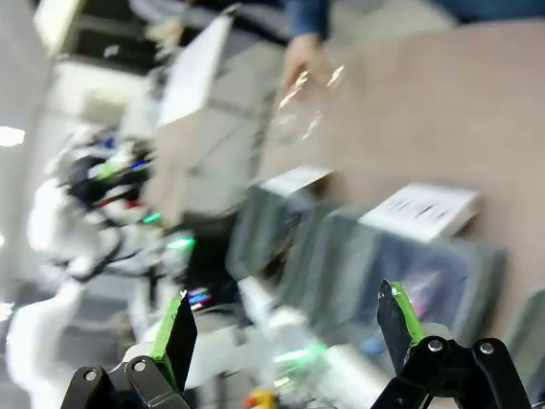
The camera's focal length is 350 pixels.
whether the point at (419, 10) is farther from the viewer than the point at (143, 40)
Yes or no?
no

What depth does the camera see the point at (454, 210) at?
approximately 0.40 meters

Work out how far the point at (129, 113) is from the camera's viewpoint.
approximately 5.45 meters

From the camera's point of view, is the point at (455, 106) more than 0.2 meters away? Yes or no?
yes

Estimate the camera's range to the point at (147, 366).
approximately 0.09 meters

From the point at (455, 106), how far is the point at (129, 113)?
approximately 5.83 meters

Report the depth value at the point at (95, 345).
approximately 4.13 meters

